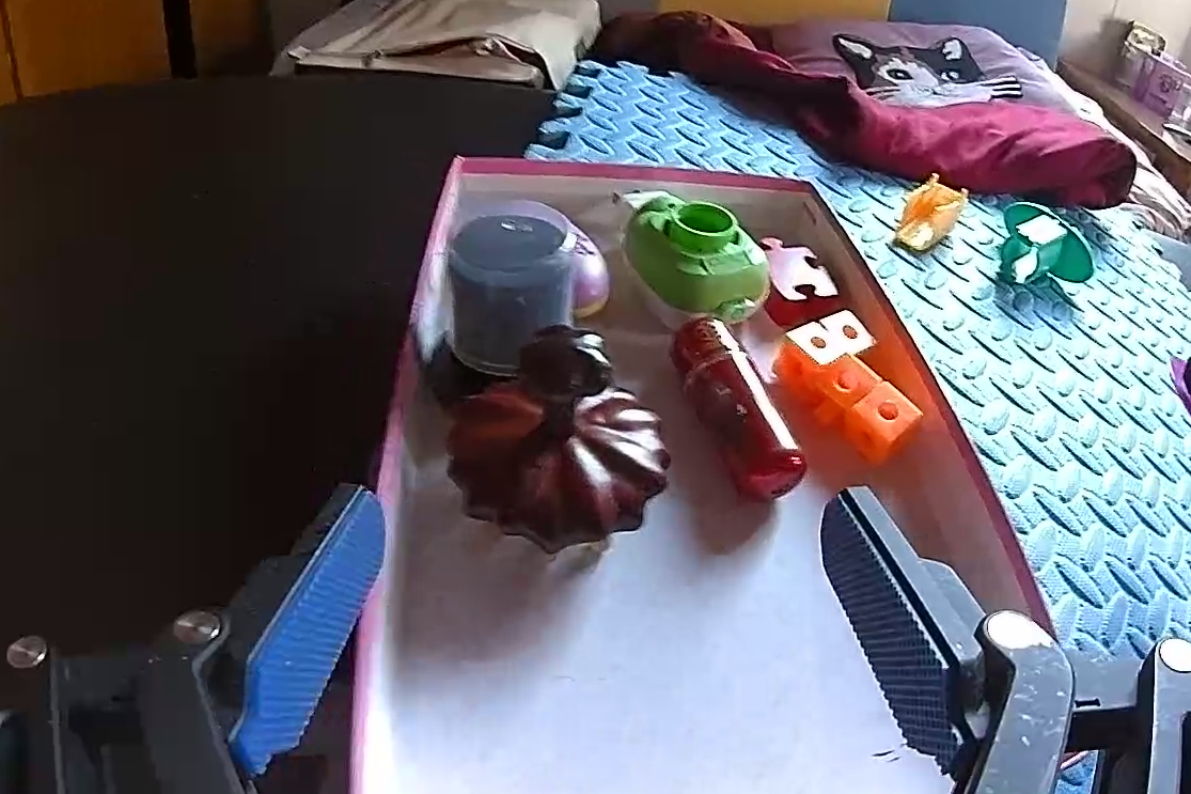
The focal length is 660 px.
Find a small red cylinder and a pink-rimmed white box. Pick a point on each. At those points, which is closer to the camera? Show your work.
Small red cylinder: pixel (721, 383), depth ~ 22.2 cm
Pink-rimmed white box: pixel (668, 711), depth ~ 15.3 cm
Depths: 15.3 < 22.2
Answer: pink-rimmed white box
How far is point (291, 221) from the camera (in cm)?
34.0
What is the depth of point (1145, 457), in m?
0.24
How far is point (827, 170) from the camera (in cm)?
42.6
